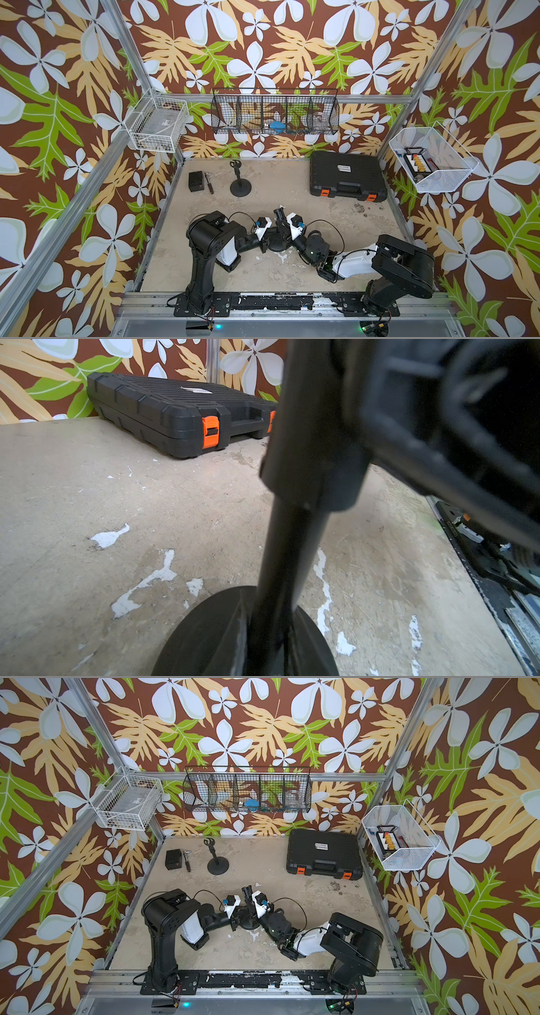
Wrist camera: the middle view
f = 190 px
From the tips of the fingers, how far forward along the approach axis is the tool case at (181, 415)?
(A) 0.08 meters
(B) 0.14 meters
(C) 0.25 meters
(D) 0.04 meters
C
how far should the hand go to the side and up or down to be in front of the tool case at (181, 415)
(A) left by 0.13 meters, down by 0.07 meters
(B) left by 0.13 meters, up by 0.07 meters
(C) right by 0.13 meters, up by 0.07 meters
(D) right by 0.13 meters, down by 0.07 meters
B
